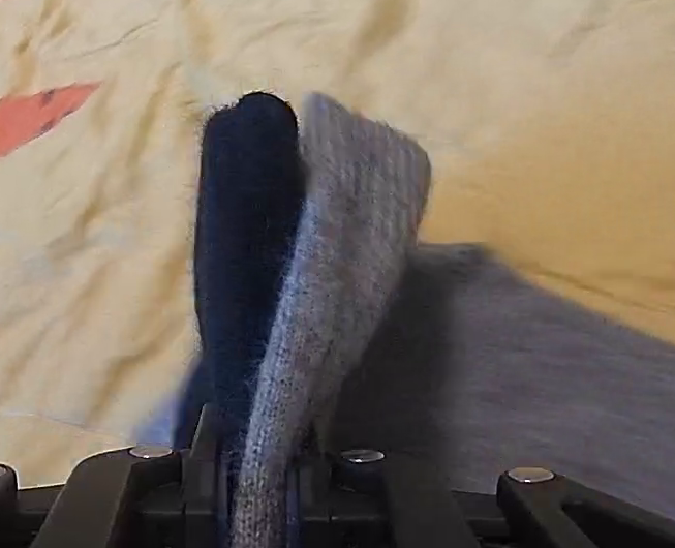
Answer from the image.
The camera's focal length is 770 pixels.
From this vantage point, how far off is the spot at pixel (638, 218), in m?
0.262 m.
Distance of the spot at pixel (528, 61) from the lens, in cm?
32.2 cm.
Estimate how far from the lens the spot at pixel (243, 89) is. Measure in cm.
34.9 cm.
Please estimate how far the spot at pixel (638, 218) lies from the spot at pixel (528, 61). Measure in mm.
98 mm.
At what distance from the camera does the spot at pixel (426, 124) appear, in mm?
312 mm.
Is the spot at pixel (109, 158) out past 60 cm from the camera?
No.
